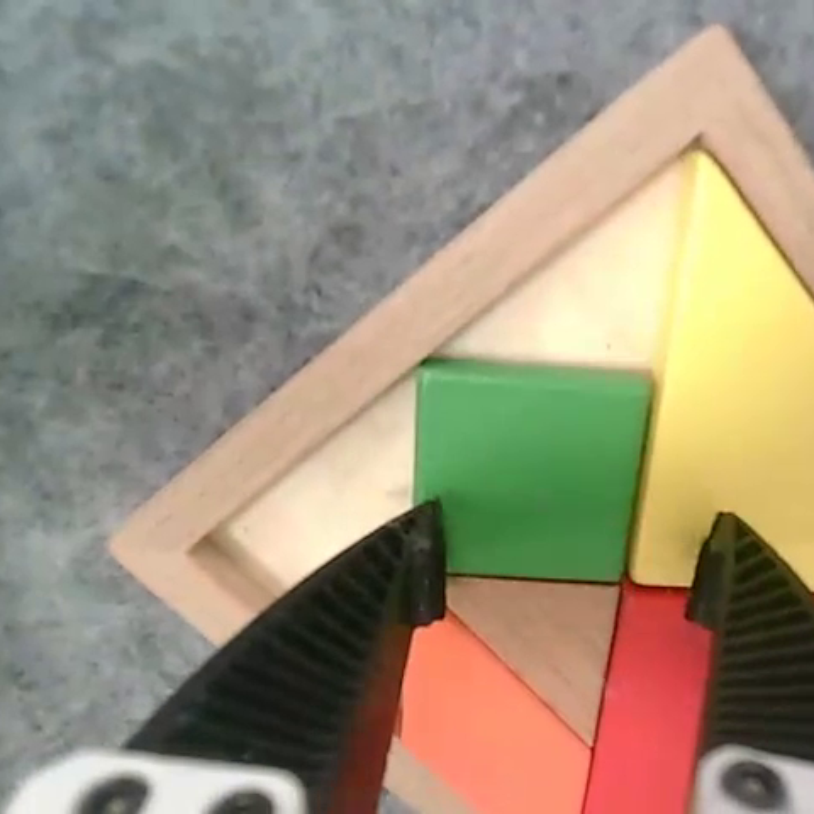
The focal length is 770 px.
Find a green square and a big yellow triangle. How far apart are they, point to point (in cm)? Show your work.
Green square: at (535, 470), depth ≈ 12.7 cm
Big yellow triangle: at (786, 441), depth ≈ 12.7 cm
Difference across the image ≈ 4.1 cm
Depth difference = 12.7 - 12.7 = 0.0 cm
Total distance = √(difference across the image² + depth difference²) = √(4.1² + 0.0²) = 4.1 cm
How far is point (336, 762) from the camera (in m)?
0.077
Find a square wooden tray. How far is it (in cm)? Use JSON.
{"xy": [465, 289], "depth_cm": 11.8}
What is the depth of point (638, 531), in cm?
13.2
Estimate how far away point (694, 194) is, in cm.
11.6
